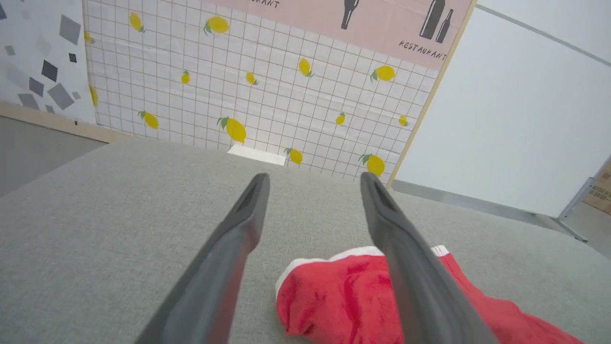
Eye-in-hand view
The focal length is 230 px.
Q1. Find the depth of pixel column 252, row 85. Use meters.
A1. Approximately 0.841 meters.

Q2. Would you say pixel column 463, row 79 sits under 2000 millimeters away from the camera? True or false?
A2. True.

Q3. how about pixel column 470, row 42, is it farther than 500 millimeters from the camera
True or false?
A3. True.

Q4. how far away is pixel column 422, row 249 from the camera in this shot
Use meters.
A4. Approximately 0.067 meters.

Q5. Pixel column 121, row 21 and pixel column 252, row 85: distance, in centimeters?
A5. Approximately 47.9 centimeters.

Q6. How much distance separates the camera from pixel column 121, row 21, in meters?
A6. Approximately 0.756 meters.

